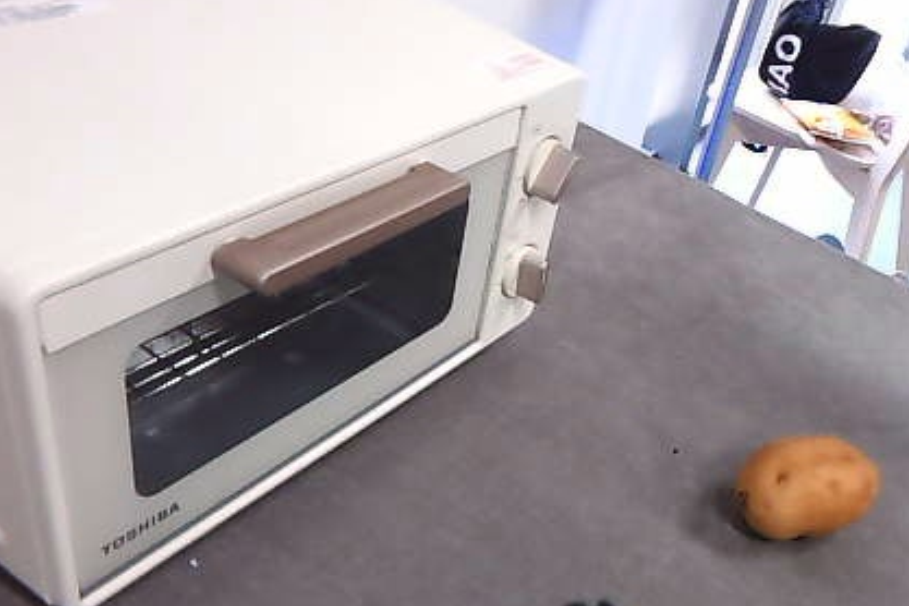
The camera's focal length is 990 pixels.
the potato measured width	60 millimeters
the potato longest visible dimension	89 millimeters
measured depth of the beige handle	396 millimeters
